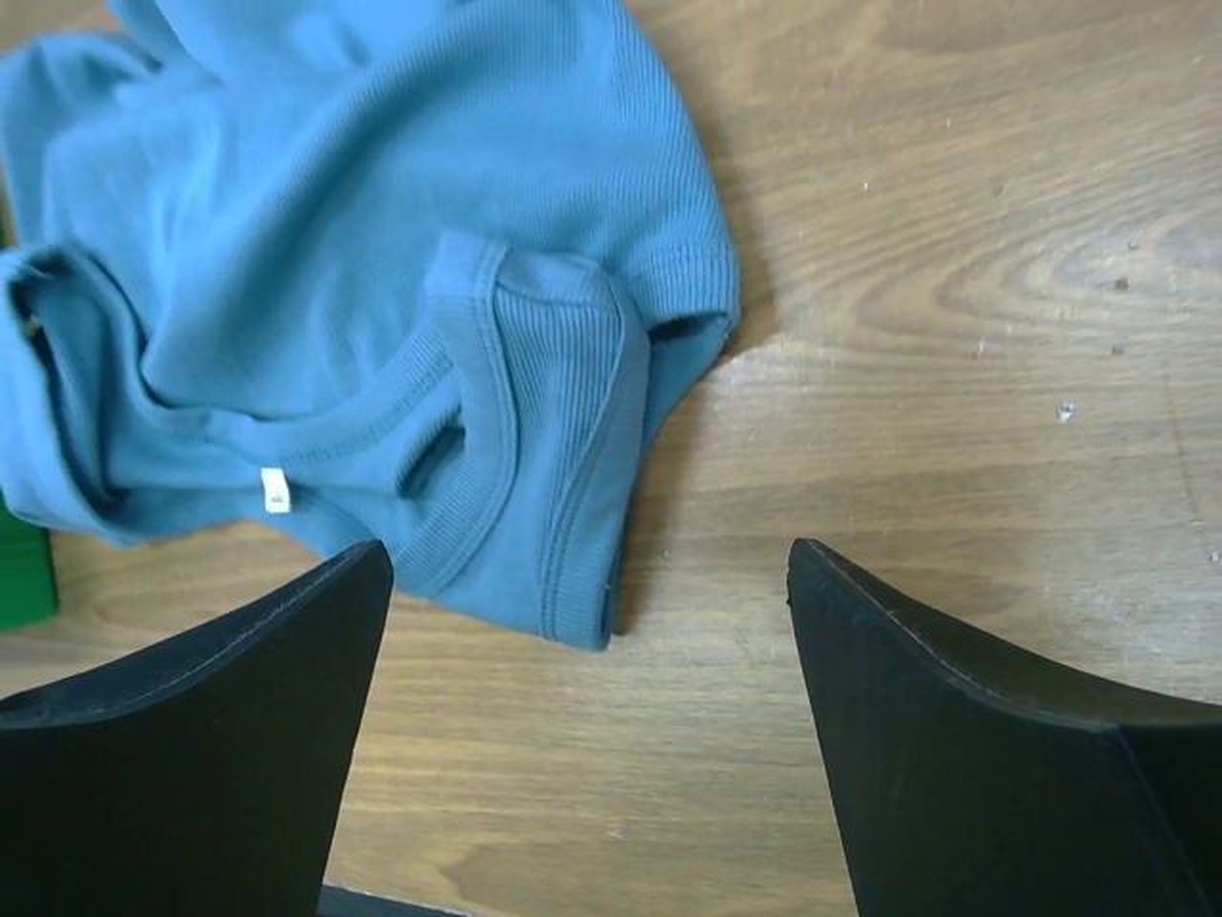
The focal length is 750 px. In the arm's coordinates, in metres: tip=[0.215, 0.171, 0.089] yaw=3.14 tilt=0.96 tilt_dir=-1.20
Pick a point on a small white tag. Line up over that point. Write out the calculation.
Small white tag: at (277, 501)
Where the gripper would land: (716, 528)
Gap right in the picture ≈ -0.162 m
Gap up in the picture ≈ 0.008 m
Picture right, in the arm's axes = (cos(yaw), sin(yaw)) = (cos(3.14), sin(3.14)) = (-1.000, 0.002)
Picture up, in the arm's axes = (-sin(yaw), cos(yaw)) = (-0.002, -1.000)
Move = gap right · picture right + gap up · picture up = -0.162 · (-1.000, 0.002) + 0.008 · (-0.002, -1.000) = (0.162, -0.008) m
Goal = tip + move = (0.215, 0.171) + (0.162, -0.008) = (0.377, 0.163) m
Length of the move = √(0.162² + (-0.008)²) = 0.162 m
Lined up already (within 0.02 m)? 0.162 ≥ 0.02, so no
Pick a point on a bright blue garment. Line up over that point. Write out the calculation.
Bright blue garment: at (379, 268)
Where the gripper would land: (716, 528)
Gap right in the picture ≈ -0.107 m
Gap up in the picture ≈ 0.085 m
Picture right, in the arm's axes = (cos(yaw), sin(yaw)) = (cos(3.14), sin(3.14)) = (-1.000, 0.002)
Picture up, in the arm's axes = (-sin(yaw), cos(yaw)) = (-0.002, -1.000)
Move = gap right · picture right + gap up · picture up = -0.107 · (-1.000, 0.002) + 0.085 · (-0.002, -1.000) = (0.107, -0.085) m
Goal = tip + move = (0.215, 0.171) + (0.107, -0.085) = (0.322, 0.086) m
Length of the move = √(0.107² + (-0.085)²) = 0.137 m
Lined up already (within 0.02 m)? 0.137 ≥ 0.02, so no
